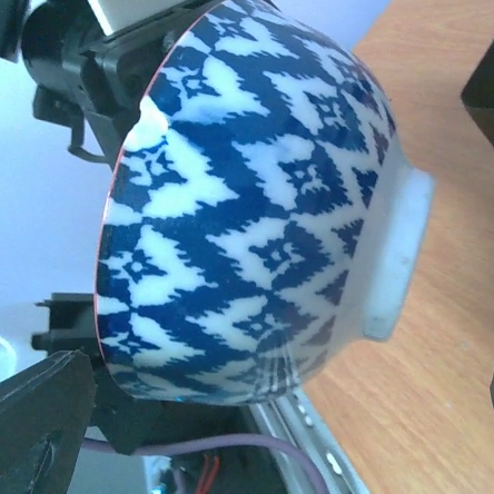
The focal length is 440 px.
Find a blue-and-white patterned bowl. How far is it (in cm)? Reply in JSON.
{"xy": [267, 207], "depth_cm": 8.2}
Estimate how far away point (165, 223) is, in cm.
7.9
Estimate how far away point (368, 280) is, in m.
0.103
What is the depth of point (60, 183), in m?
0.531
